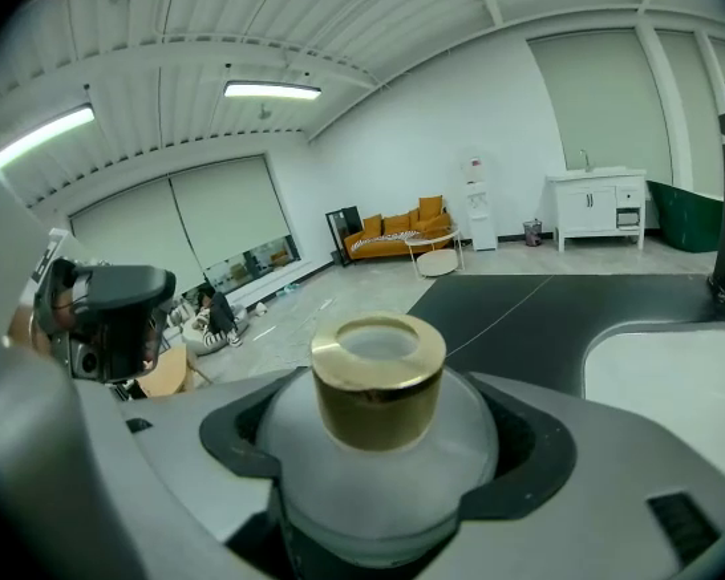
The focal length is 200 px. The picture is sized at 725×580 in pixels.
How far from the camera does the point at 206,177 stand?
262.1 cm

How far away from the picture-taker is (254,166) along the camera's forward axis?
3126mm

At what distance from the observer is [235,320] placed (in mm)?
2488

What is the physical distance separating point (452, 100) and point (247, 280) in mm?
4325

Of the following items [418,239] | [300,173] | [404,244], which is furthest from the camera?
[300,173]

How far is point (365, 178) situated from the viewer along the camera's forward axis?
3.32 meters

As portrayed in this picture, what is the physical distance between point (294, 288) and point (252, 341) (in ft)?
5.15

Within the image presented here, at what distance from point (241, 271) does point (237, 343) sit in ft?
5.34

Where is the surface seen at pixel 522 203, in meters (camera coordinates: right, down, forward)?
(2.020, -1.076, 1.956)

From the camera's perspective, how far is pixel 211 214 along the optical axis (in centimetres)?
281.7

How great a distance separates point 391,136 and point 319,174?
6.184 ft

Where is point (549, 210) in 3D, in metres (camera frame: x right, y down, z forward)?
(2.285, -0.953, 1.762)

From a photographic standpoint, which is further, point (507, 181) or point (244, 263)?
point (244, 263)

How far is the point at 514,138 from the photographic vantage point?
64.01 inches

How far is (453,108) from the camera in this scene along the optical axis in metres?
1.87

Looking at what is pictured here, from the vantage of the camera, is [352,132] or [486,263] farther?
[352,132]

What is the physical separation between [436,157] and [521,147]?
1.15 meters

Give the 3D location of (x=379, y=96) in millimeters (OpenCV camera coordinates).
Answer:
(203, -3049, 2357)

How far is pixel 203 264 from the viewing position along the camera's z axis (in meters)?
2.87

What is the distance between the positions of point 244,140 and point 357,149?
6.705 feet

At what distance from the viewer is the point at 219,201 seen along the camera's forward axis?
2.86m

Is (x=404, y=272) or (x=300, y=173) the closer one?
(x=404, y=272)

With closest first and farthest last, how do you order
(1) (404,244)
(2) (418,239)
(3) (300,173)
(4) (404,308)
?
(4) (404,308) → (2) (418,239) → (1) (404,244) → (3) (300,173)
